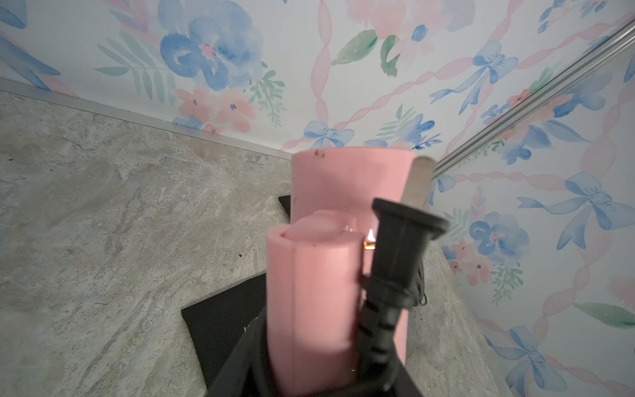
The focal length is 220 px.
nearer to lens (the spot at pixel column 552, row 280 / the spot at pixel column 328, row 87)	spot at pixel column 328, row 87
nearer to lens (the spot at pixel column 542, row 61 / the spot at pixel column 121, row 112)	spot at pixel column 121, row 112
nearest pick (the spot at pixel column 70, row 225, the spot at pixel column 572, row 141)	spot at pixel column 70, row 225
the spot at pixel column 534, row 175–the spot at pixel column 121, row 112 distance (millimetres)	988
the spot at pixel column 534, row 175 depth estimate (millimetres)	631
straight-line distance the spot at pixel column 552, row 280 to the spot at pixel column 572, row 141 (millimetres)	345
